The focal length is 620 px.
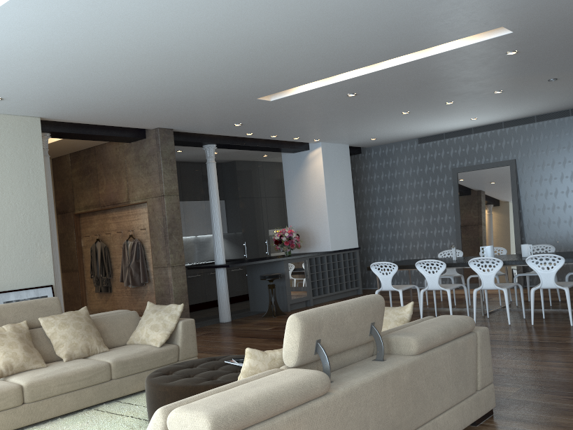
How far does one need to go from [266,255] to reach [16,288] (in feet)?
23.6

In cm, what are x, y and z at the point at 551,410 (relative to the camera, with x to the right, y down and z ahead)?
(177, 130, 416)

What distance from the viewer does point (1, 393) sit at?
4.55 meters

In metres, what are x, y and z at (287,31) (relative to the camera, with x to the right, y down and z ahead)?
(0.01, -1.52, 5.17)

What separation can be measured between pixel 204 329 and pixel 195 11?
5.87 metres

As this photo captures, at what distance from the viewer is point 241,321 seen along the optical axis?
9.98m

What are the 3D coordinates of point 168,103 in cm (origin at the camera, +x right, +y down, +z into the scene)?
(-140, -132, 736)

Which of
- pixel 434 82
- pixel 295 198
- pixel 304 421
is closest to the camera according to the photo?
pixel 304 421

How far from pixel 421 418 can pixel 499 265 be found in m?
4.58

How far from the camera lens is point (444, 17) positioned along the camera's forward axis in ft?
17.1

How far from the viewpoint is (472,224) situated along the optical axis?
460 inches

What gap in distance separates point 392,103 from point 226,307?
13.5 ft

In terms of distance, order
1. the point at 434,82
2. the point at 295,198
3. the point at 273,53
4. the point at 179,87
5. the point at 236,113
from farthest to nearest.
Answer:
the point at 295,198
the point at 236,113
the point at 434,82
the point at 179,87
the point at 273,53

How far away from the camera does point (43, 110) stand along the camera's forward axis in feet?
23.2

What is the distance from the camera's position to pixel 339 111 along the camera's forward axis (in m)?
8.84

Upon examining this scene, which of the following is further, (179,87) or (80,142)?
(80,142)

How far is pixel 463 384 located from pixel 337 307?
1.18 m

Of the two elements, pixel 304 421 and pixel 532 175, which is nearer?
pixel 304 421

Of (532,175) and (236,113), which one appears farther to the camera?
(532,175)

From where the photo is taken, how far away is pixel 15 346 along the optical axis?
5.07 meters

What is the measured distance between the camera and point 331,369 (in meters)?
3.27

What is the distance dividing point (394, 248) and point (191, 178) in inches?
174

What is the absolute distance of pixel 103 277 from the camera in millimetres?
9761
